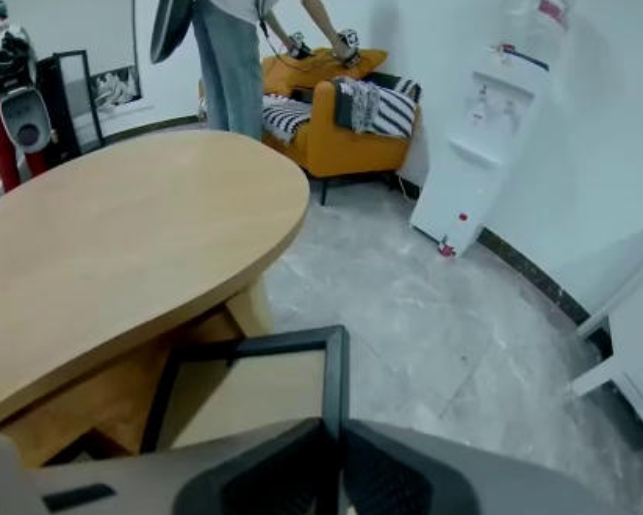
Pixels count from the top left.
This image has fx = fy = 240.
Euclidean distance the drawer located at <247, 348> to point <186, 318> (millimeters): 42
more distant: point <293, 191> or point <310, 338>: point <293, 191>
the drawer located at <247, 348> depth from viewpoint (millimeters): 139
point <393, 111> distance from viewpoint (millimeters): 1039
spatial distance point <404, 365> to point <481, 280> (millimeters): 632
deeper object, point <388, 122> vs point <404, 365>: point <388, 122>
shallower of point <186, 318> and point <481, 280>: point <186, 318>
